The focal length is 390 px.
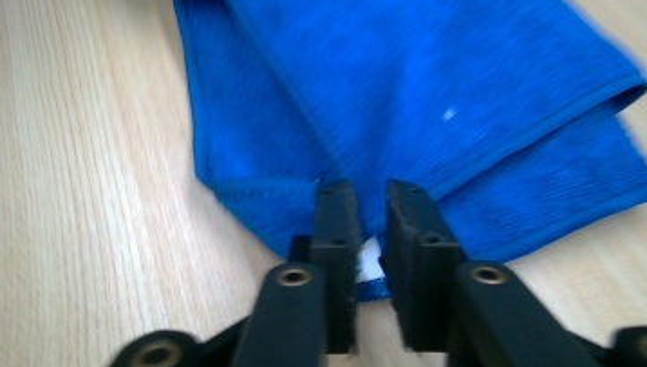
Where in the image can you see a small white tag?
(369, 259)

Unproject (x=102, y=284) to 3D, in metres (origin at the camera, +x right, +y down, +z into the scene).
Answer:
(-0.068, 0.031, 0.121)

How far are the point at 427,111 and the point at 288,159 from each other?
50mm

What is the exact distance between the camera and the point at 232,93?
0.498 ft

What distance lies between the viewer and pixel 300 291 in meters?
0.07

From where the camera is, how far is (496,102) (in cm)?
12.6

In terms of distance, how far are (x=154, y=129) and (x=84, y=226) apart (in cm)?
4.2

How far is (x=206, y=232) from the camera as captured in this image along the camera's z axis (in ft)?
0.43

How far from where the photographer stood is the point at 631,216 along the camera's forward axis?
0.14 metres

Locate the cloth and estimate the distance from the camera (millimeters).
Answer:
(405, 84), 144 millimeters

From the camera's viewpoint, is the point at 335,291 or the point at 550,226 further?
the point at 550,226

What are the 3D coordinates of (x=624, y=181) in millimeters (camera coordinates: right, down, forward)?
(103, -1, 130)

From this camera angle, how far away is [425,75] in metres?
0.14

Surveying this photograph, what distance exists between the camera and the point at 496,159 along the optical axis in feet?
0.37

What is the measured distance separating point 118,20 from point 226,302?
5.41 inches

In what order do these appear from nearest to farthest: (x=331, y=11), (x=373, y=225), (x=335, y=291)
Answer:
(x=335, y=291)
(x=373, y=225)
(x=331, y=11)

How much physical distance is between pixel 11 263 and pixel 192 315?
6.0 centimetres

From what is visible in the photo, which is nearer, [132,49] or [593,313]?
[593,313]

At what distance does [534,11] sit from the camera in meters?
0.14
